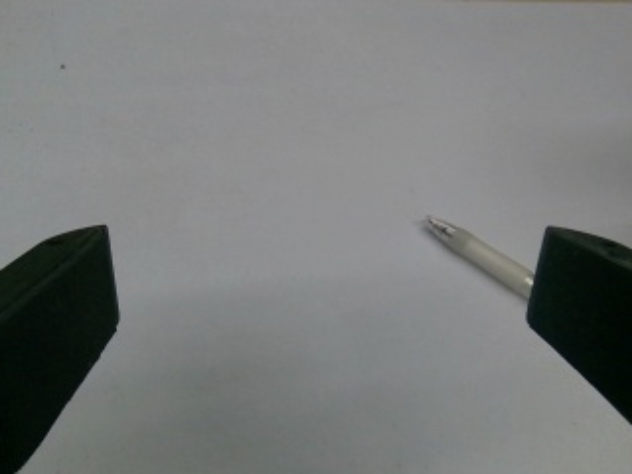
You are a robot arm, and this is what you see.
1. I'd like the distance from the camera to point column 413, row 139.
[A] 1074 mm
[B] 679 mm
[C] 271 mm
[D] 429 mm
[C] 271 mm
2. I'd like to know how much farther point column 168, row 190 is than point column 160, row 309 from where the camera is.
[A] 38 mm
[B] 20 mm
[A] 38 mm
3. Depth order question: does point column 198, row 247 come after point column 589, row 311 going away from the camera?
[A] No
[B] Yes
[B] Yes
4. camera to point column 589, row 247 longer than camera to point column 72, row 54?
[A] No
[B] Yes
[A] No
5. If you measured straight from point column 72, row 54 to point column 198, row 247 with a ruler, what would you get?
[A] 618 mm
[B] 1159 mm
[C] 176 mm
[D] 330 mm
[C] 176 mm
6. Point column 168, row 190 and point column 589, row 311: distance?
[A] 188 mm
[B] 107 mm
[A] 188 mm
